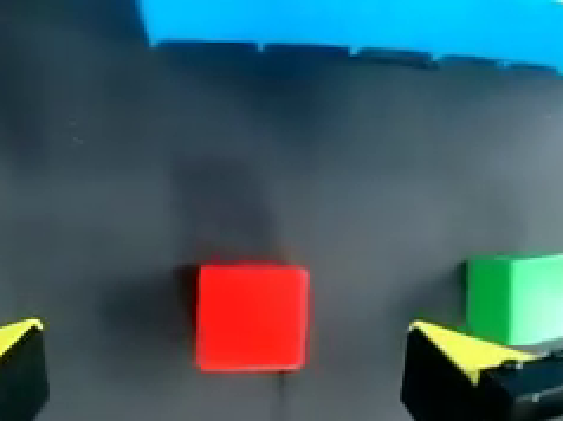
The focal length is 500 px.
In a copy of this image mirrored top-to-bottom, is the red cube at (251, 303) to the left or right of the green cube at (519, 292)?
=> left
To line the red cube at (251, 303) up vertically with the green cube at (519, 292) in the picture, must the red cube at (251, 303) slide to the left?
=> no
